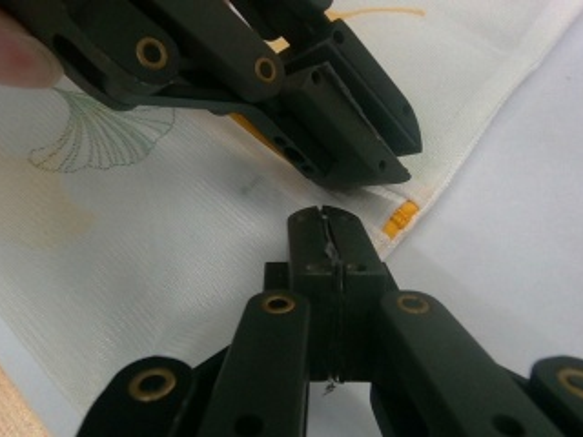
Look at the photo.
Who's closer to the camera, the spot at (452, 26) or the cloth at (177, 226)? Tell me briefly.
The cloth at (177, 226), I think.

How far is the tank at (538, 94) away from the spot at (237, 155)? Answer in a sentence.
The camera can't see the tank from here.

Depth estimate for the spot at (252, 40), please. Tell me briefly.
Around 72 mm.

